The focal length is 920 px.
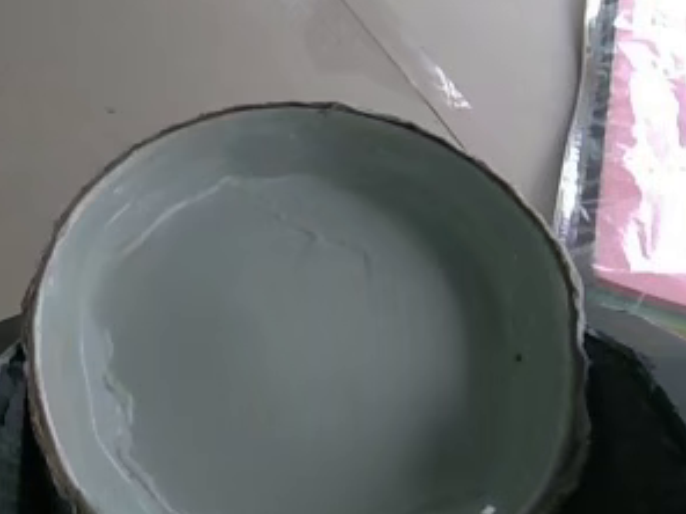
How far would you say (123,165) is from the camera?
0.091 m

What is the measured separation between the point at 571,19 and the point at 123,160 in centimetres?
46.7

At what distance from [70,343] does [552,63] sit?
43.9 centimetres

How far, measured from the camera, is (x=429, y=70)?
463 millimetres

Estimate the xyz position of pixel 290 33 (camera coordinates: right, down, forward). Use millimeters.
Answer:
(-27, -115, 468)

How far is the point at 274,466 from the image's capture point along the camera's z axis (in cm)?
8.0

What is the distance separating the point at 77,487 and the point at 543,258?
1.89 inches

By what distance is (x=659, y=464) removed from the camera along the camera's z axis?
0.241 ft

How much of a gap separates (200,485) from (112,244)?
2.6 centimetres

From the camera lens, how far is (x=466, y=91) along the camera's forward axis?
45.6cm

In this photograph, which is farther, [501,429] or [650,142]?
[650,142]

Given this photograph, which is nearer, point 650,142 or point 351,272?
point 351,272

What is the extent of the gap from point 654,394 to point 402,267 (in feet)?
0.087

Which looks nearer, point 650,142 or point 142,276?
point 142,276

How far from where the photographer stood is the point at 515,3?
52.2 centimetres

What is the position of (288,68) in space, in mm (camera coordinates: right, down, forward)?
(-27, -93, 448)

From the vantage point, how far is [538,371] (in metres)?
0.086

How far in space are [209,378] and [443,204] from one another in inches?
1.19

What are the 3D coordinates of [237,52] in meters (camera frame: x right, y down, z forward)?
(-0.053, -0.103, 0.453)

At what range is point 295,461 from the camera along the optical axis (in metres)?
0.081

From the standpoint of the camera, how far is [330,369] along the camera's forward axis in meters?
0.086
